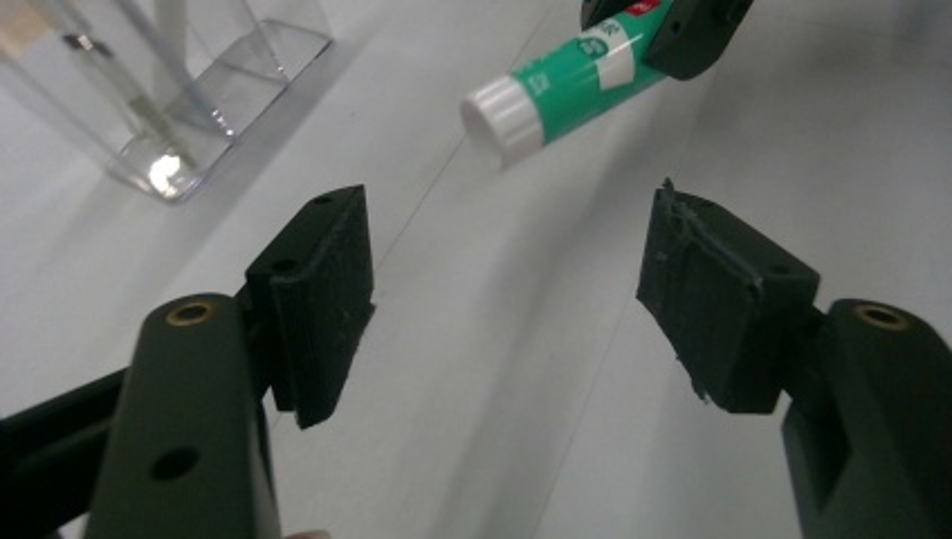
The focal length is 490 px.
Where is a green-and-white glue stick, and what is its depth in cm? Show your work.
Location: (573, 84)
Opposite edges: (474, 138), (649, 42)
Span in pixels = sqrt((649 - 474)^2 + (138 - 42)^2) = 200 px
Real span ≈ 5.9 cm
Depth = focal length * real span / span in pixels = 490 * 5.9 / 200 = 14.5 cm
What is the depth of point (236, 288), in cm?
19.8
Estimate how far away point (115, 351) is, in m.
0.190
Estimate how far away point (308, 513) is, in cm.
15.3
